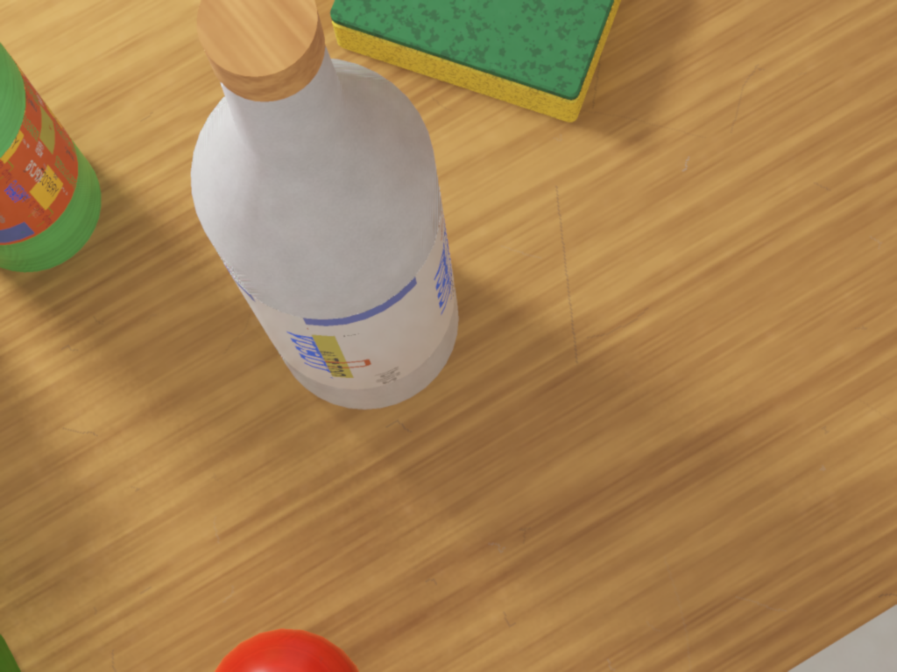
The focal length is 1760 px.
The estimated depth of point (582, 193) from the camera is 29 inches.
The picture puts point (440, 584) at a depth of 27 inches.
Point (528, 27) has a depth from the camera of 28 inches.
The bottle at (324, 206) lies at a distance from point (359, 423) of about 9 inches.
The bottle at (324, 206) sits 20 inches from the camera.
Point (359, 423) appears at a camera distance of 28 inches.
